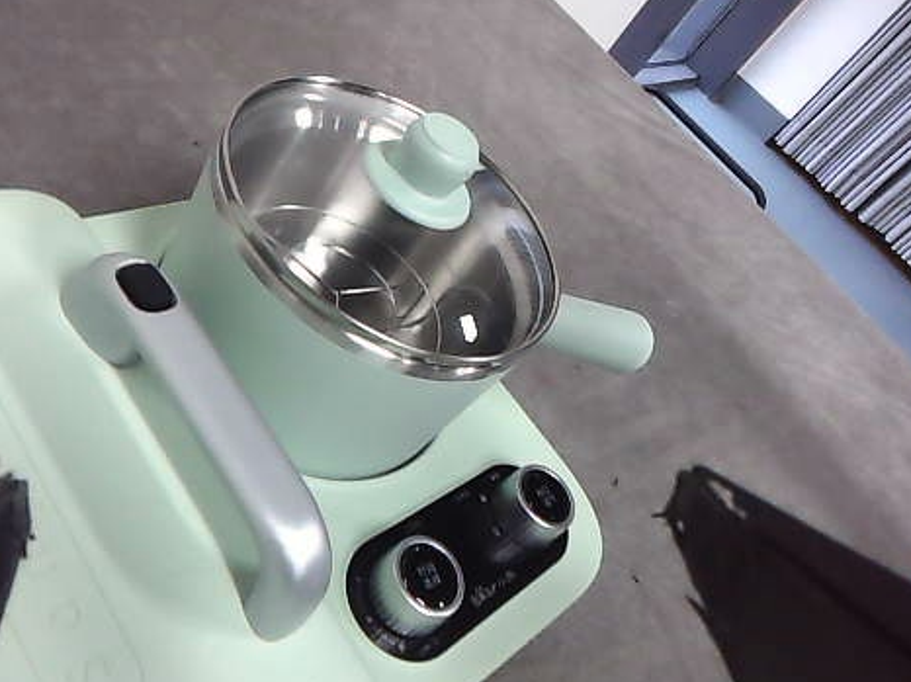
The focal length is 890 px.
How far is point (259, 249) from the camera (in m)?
0.315
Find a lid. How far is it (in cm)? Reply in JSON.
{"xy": [366, 202], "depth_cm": 36.6}
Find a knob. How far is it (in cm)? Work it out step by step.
Position in the image: (419, 579)
Edges: (382, 620), (448, 554)
Size in the image = sqrt((448 - 382)^2 + (620 - 554)^2) = 93 px
True size ≈ 3.6 cm
Depth = focal length * true size / size in the image = 890 * 3.6 / 93 = 34.5 cm
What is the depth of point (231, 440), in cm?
28.1
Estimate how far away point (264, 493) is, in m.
0.273
